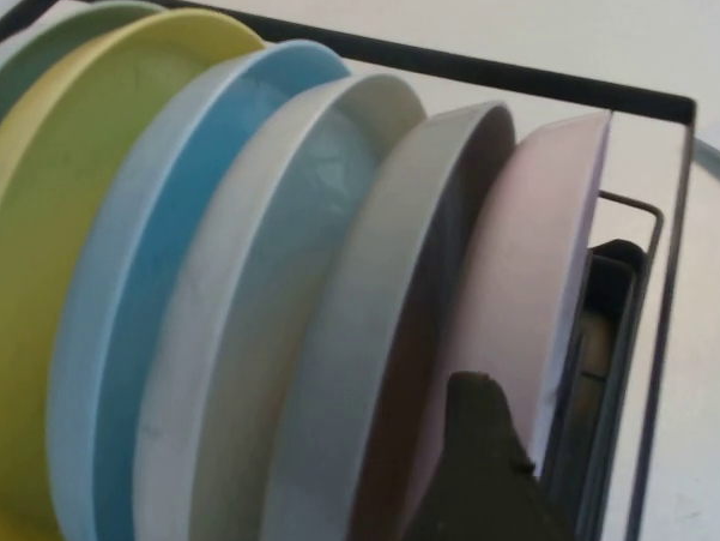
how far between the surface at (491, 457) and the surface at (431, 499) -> 1.3 cm
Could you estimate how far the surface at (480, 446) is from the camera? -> 8.7 cm
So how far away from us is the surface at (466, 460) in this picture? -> 8.3 cm
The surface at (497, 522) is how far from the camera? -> 6.8 cm
